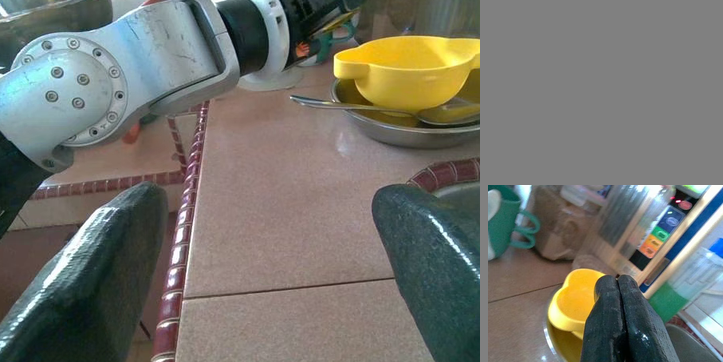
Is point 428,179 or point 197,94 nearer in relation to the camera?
point 197,94

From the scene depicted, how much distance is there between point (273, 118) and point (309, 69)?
0.14 meters

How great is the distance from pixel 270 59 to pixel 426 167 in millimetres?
163

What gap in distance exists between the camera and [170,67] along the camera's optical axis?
16.8 centimetres

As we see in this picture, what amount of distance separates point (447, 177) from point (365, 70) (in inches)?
4.71

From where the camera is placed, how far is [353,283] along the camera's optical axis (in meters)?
0.19

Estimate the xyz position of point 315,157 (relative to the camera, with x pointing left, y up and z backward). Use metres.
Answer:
(-0.070, 0.021, -0.296)

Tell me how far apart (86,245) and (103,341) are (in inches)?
0.72

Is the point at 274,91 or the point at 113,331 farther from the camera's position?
the point at 274,91

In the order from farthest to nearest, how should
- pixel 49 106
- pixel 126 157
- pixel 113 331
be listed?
1. pixel 126 157
2. pixel 49 106
3. pixel 113 331

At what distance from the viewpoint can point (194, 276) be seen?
21.5cm

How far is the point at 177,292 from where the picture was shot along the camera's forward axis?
0.685ft

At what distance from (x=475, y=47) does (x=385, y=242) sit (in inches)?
12.22

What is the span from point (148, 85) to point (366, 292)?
17.0 centimetres

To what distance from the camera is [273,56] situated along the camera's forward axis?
0.20m

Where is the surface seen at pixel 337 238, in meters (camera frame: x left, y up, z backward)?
(-0.068, -0.040, -0.220)

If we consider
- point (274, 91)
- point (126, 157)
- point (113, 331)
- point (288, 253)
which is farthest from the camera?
point (126, 157)

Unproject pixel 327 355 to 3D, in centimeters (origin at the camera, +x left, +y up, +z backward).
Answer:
(-4.5, -9.0, -16.4)

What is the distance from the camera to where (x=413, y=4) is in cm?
38.5

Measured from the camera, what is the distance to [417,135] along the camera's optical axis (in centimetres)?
26.0

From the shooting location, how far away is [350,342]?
0.17 m

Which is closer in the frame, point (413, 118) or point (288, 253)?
point (288, 253)

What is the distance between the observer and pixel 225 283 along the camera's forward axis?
0.21 metres
